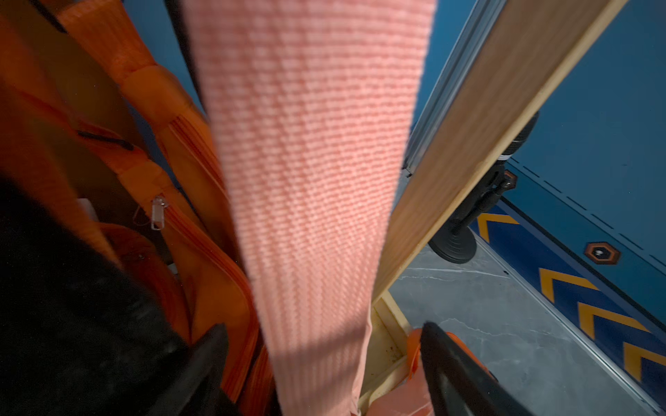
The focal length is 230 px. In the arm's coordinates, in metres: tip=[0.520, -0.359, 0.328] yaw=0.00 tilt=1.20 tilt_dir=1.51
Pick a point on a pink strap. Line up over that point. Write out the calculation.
Pink strap: pixel (322, 88)
Spot straight below the gripper: (289, 398)
Offset right in the image ≈ -0.015 m, after correcting for the viewing angle (in raw pixels, the point is right of the landing spot)
Offset up in the image ≈ 0.020 m
Image right, in the arm's axes = (cos(yaw), sin(yaw)) = (cos(0.00), sin(0.00)) = (1.000, 0.000)
Image up, in the arm's axes = (-sin(yaw), cos(yaw)) = (0.000, 1.000)
Move = offset right × image right + offset up × image up = -0.015 × (1.000, 0.000) + 0.020 × (0.000, 1.000) = (-0.015, 0.020) m
Target = tip + move = (0.520, -0.359) + (-0.015, 0.020) = (0.505, -0.339) m
Distance to move = √((-0.015)² + 0.020²) = 0.025 m
Lined up before the move (within 0.02 m)? 0.025 ≥ 0.02, so no
